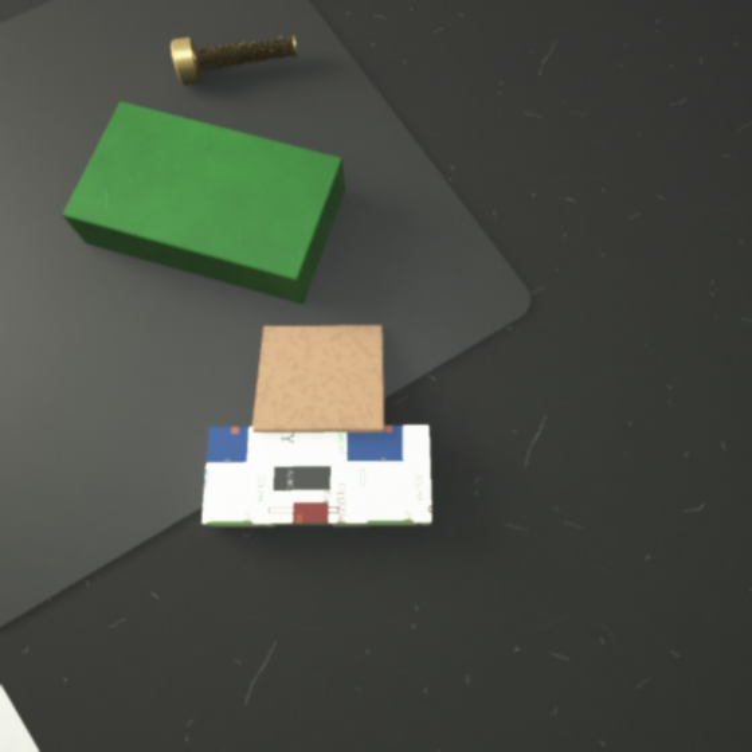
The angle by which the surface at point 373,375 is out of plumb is 74°.
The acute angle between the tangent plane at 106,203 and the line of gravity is 90°.
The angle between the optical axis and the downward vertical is 18°.
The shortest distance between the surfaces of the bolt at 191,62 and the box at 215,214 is 0.04 m.
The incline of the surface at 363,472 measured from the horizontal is 0°.
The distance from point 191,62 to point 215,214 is 0.13 m.
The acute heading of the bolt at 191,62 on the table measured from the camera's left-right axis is 10°.
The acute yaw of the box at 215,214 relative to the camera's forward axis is 73°.
